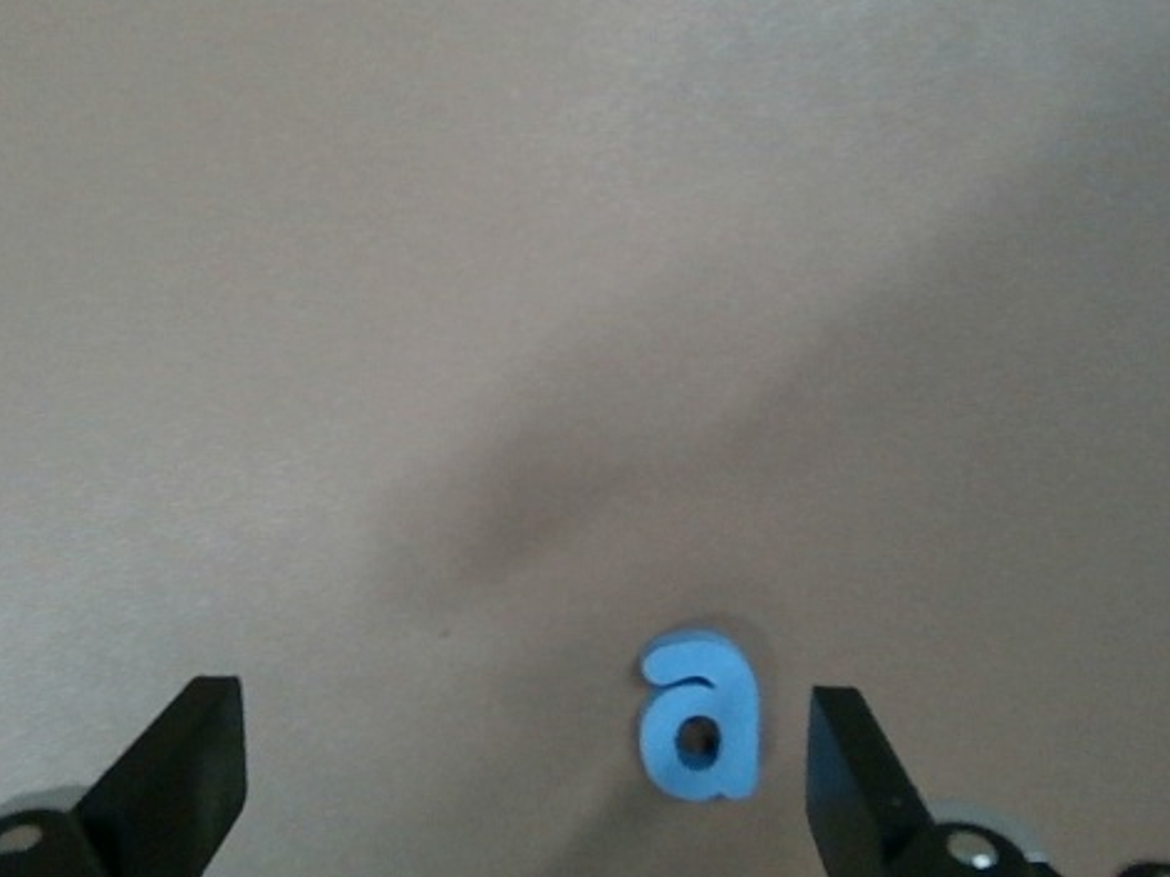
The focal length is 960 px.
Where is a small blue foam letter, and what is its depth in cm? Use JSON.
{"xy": [705, 712], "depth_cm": 19.5}
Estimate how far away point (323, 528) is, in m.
0.201
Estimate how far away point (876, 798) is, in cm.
11.7
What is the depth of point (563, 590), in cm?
20.2
